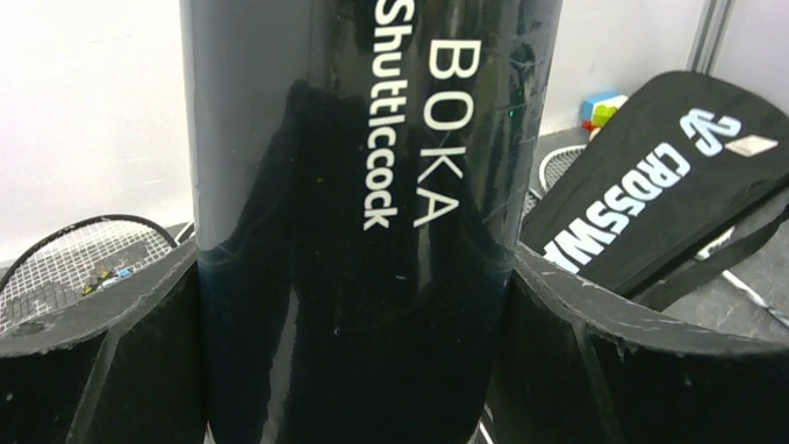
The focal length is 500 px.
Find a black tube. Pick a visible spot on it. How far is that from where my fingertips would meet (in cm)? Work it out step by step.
Where the fingertips would meet: at (353, 232), depth: about 14.9 cm
Black tube: at (371, 1), depth: about 6.5 cm
Forward = object depth - fingertip depth = 6.5 - 14.9 = -8.4 cm
Right of the fingertips: about 0.3 cm
Down from the fingertips: about -4.0 cm
Total distance = sqrt(forward^2 + right^2 + down^2) = sqrt((-8.4)^2 + 0.3^2 + (-4.0)^2) = 9.3 cm
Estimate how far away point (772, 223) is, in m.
0.549
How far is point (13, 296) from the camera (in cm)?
53.2
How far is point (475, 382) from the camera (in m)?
0.097
